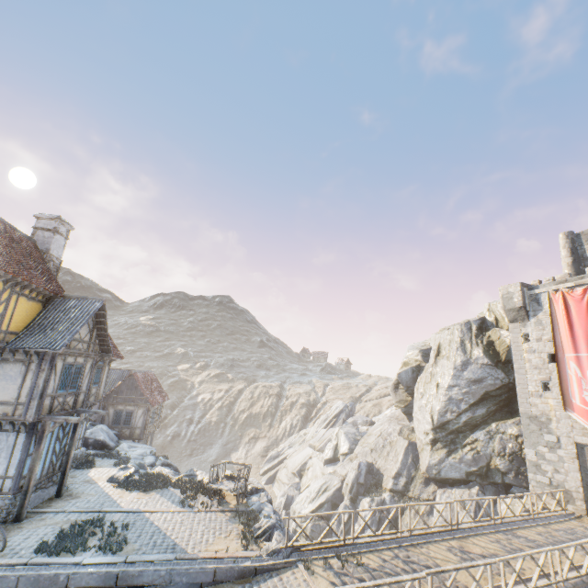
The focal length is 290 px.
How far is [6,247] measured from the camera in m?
13.4

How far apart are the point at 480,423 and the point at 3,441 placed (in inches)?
1216

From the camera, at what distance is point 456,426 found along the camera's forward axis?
25312 mm

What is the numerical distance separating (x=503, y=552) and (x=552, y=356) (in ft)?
47.1

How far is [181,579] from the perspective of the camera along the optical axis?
1003 cm

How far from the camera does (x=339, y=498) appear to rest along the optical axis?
101ft

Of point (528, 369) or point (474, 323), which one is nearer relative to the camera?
point (528, 369)

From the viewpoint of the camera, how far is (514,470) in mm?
21938

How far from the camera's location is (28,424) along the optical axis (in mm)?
13109

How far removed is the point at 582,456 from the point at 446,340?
1360 centimetres

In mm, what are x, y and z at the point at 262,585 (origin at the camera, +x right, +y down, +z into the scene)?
(-1077, 9914, 9992)

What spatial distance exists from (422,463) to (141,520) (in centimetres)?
2501

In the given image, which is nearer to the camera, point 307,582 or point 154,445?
point 307,582

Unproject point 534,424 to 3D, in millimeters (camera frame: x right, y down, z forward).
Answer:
(16484, 8983, 20172)

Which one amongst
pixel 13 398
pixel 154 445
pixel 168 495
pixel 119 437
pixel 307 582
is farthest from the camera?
pixel 154 445

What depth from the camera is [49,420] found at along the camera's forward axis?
13.3 m

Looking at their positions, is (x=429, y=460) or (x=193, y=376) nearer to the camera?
(x=429, y=460)

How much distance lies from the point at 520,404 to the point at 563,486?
4.94 metres

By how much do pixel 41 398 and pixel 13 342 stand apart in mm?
2829

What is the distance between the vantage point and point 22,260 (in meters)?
14.0

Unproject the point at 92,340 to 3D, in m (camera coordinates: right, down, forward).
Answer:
(-11.45, 2.63, 16.69)

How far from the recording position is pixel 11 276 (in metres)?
12.3

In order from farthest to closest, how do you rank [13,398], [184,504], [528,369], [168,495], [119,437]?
1. [119,437]
2. [528,369]
3. [168,495]
4. [184,504]
5. [13,398]
